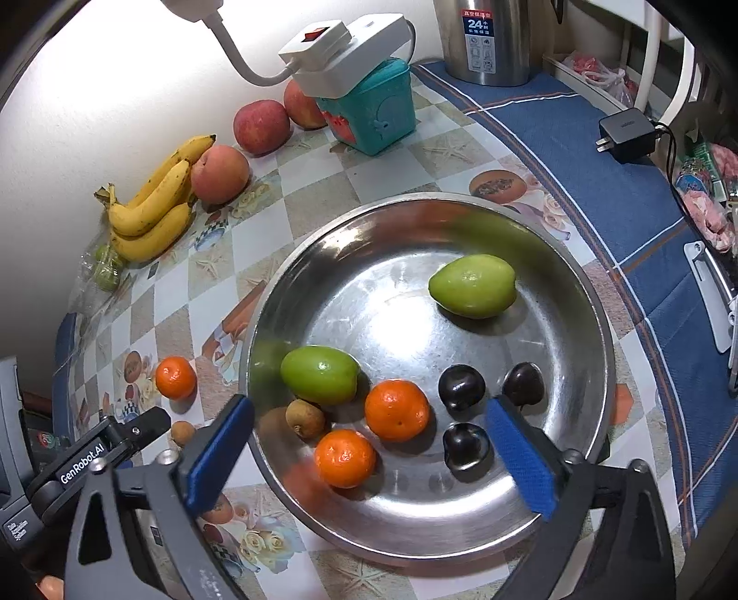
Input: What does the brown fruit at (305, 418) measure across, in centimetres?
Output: Approx. 2.7 centimetres
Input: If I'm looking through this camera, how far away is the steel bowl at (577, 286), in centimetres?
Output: Approx. 13.7 centimetres
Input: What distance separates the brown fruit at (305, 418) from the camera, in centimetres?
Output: Approx. 16.5 centimetres
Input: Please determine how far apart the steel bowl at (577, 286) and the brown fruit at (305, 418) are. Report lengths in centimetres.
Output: Approx. 18.7 centimetres
